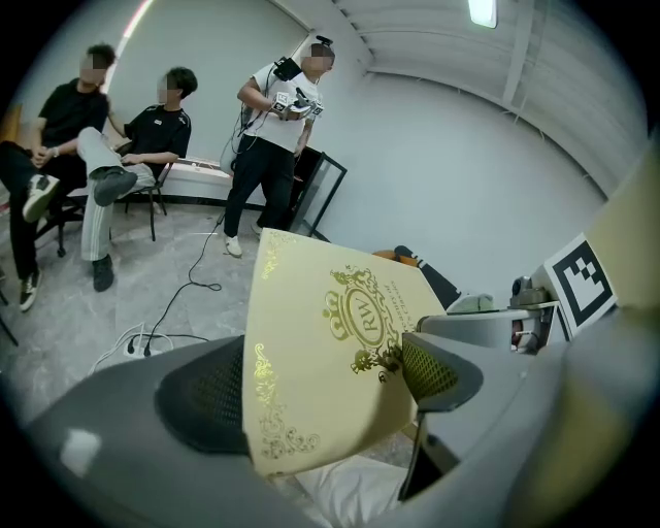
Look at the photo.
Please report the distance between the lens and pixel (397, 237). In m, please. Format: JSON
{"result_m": 1.67}
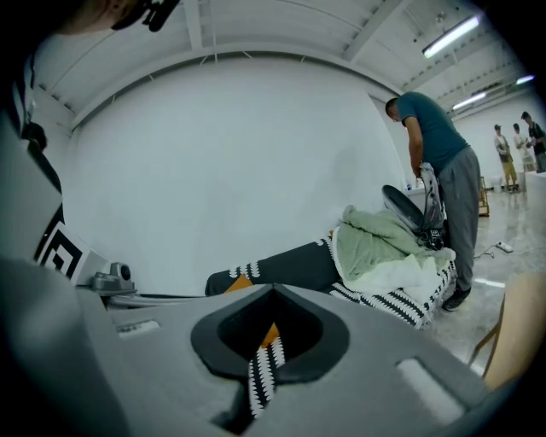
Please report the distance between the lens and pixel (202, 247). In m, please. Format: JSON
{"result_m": 0.74}
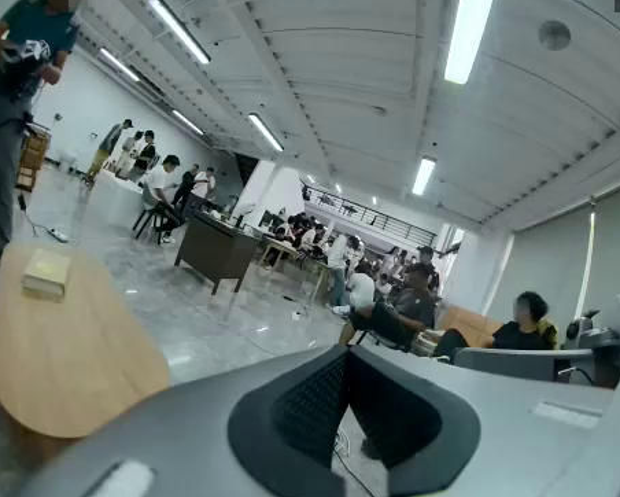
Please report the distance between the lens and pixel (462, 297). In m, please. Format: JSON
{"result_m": 3.37}
